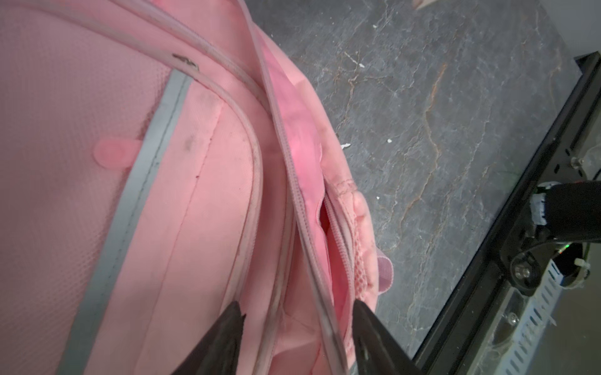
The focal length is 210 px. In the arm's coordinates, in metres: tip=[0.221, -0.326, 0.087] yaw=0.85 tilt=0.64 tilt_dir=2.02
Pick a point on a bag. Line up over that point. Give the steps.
Bag: pixel (97, 97)
Spot straight below the gripper: (268, 269)
Offset right in the image ≈ -0.089 m
Offset up in the image ≈ 0.089 m
Image right, in the arm's axes = (cos(yaw), sin(yaw)) = (cos(0.85), sin(0.85)) = (0.660, 0.751)
Image up, in the arm's axes = (-sin(yaw), cos(yaw)) = (-0.751, 0.660)
Move = offset right × image right + offset up × image up = -0.089 × (0.660, 0.751) + 0.089 × (-0.751, 0.660) = (-0.126, -0.008) m
New position = tip + move = (0.221, -0.326) + (-0.126, -0.008) = (0.095, -0.334) m
Length of the move = √((-0.126)² + (-0.008)²) = 0.126 m
Lined up before the move (within 0.02 m)? 0.126 ≥ 0.02, so no
